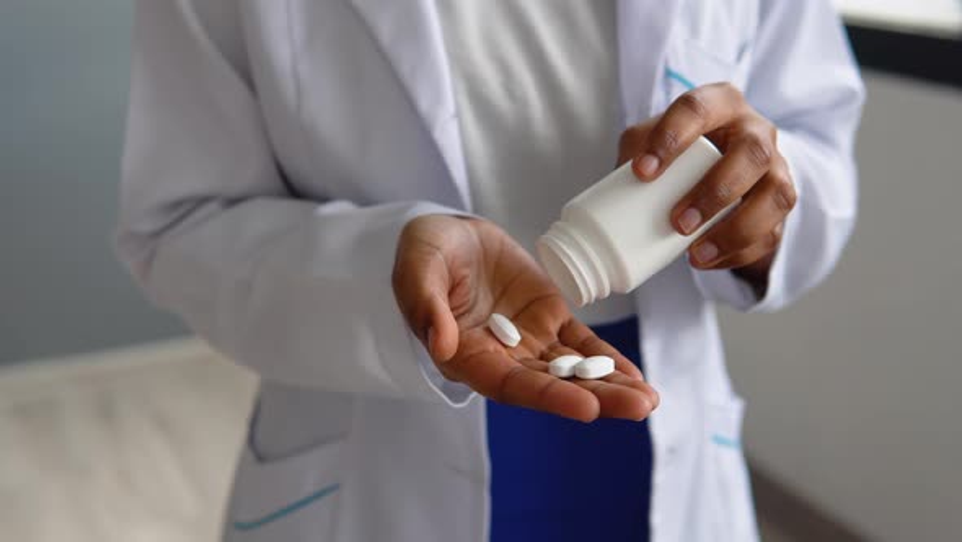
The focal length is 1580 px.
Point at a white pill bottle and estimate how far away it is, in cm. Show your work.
Pixel: (622, 229)
Edge pixels: (555, 283), (719, 154)
Size in pixels = √((719 - 555)² + (283 - 154)²) = 209 px
Real size ≈ 10.0 cm
Depth = focal length · real size / size in pixels = 1580 · 10.0 / 209 = 75.6 cm
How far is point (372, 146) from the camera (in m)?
0.864
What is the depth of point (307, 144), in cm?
86.9
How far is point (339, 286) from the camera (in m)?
0.828
